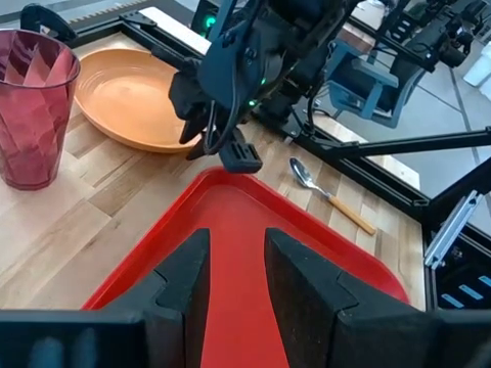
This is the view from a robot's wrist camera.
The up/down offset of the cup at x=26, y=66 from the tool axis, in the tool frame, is 2.2 in up.
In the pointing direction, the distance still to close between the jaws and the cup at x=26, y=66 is 10.2 in.
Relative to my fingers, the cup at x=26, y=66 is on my left.
